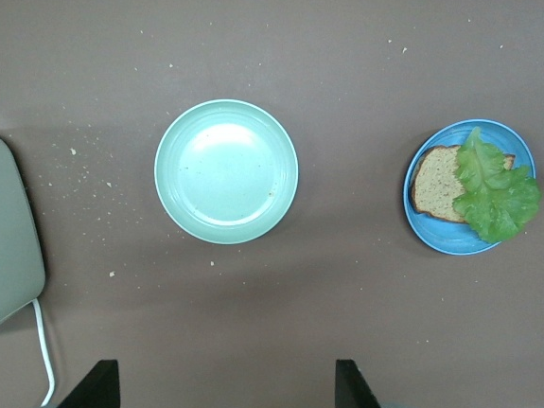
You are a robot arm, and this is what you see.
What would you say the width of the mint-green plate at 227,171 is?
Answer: 0.199 m
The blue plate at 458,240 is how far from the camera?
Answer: 0.558 m
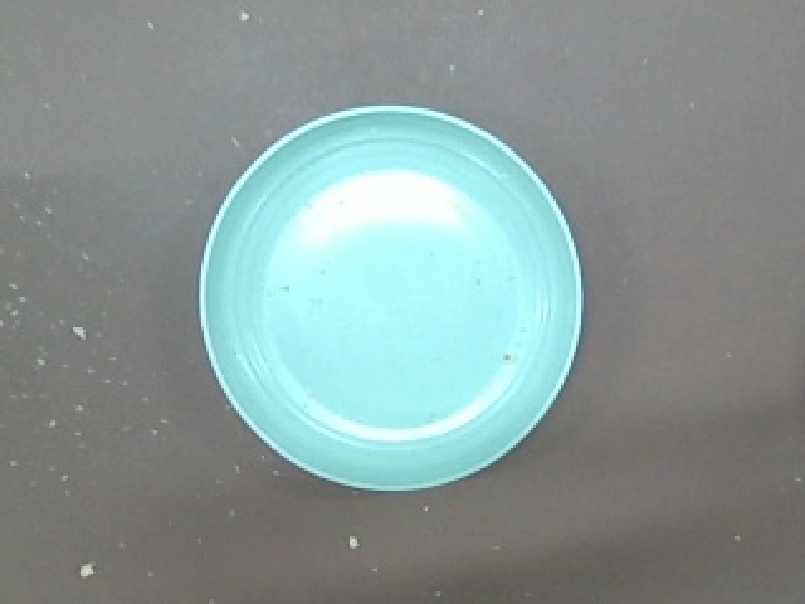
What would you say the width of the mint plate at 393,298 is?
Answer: 0.201 m
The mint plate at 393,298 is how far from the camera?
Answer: 0.524 m
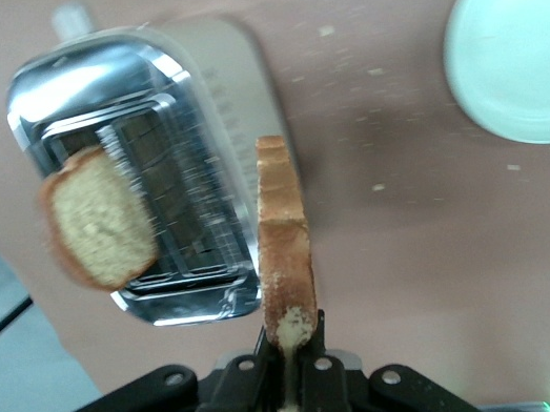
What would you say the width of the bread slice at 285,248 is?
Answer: 0.016 m
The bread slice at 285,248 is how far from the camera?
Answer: 0.124 m
